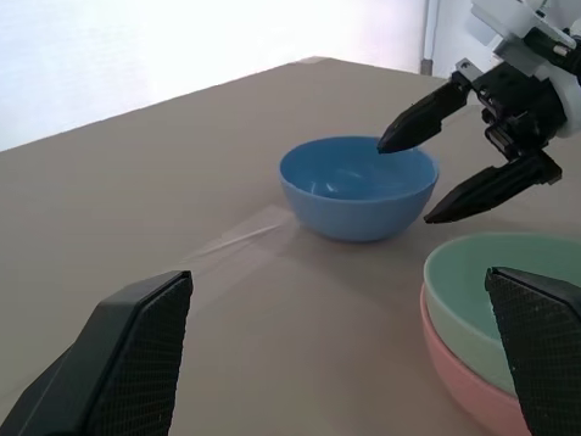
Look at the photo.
Point 366,288 to point 456,74, how far? Use millimetres. A rough figure will do.
=> I get 168 millimeters.
Point 194,28 to point 9,96, how far? Use millimetres. A rough figure will do.
=> I get 356 millimeters.
Point 85,14 to point 249,275, how far? Use millimetres. A rough figure will do.
=> I get 629 millimeters.
From this vantage point, how far off is point 9,96? Use millimetres. A rough figure will do.
=> The depth is 734 millimeters.
distance from camera to point 249,275? Use millimetres. A rough figure will do.
=> About 366 millimeters.
depth check: point 85,14 beyond point 366,288?
=> yes
From where this photo was taken, how far away is point 194,28? Use millimetres. A rough figure will do.
=> Approximately 926 millimeters.
